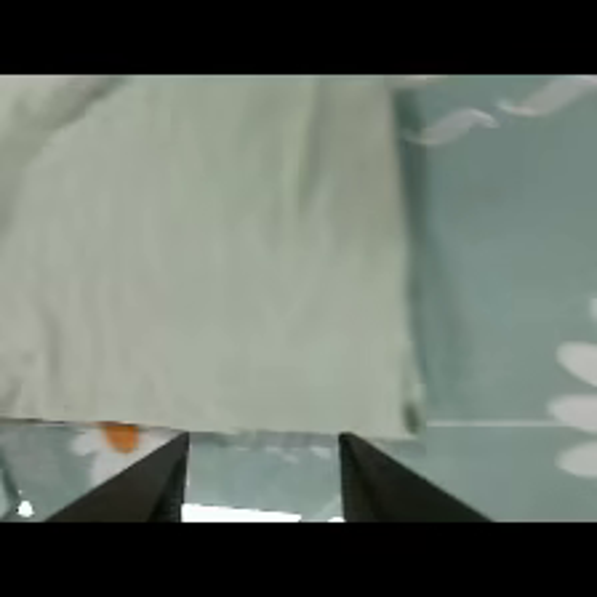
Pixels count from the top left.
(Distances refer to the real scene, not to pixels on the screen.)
Please give distance of the point at (531, 481) from the point at (75, 174). Reply in plain English.
=> 28 cm
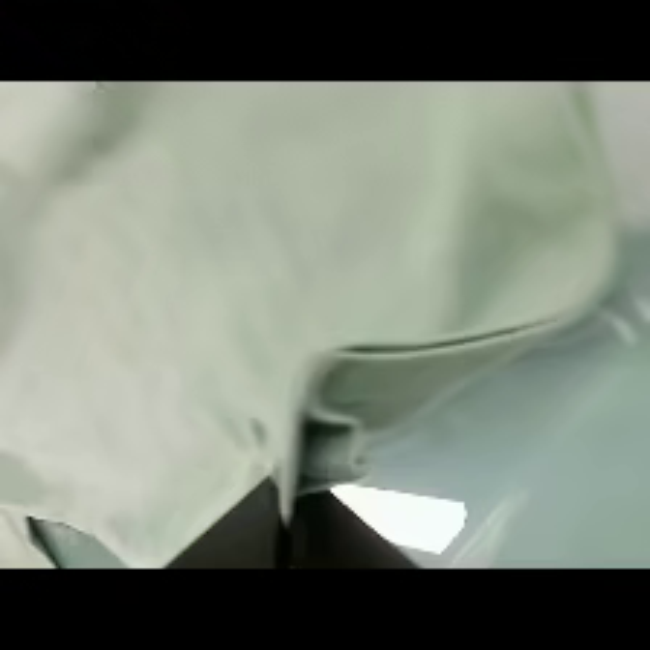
Please give distance of the point at (378, 546) from the point at (227, 523). Reply in plain English.
=> 3 cm
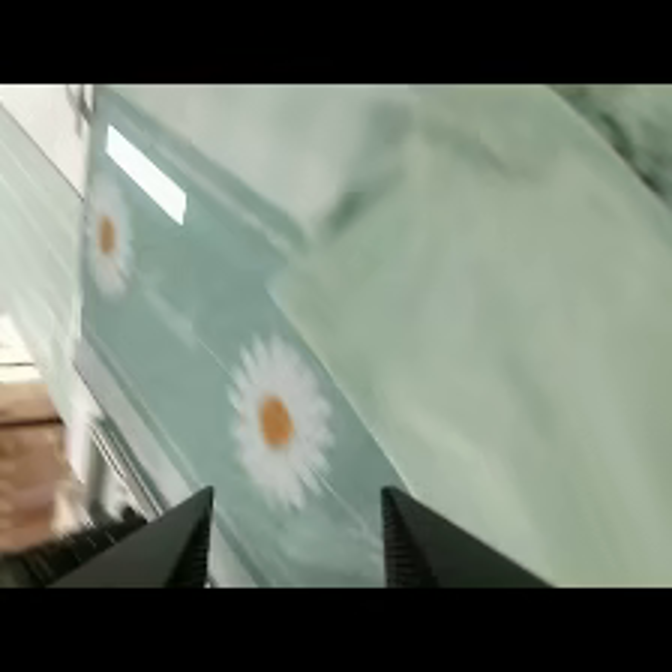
Please give distance of the point at (232, 328) from the point at (544, 334). Reply in plain English.
=> 26 cm
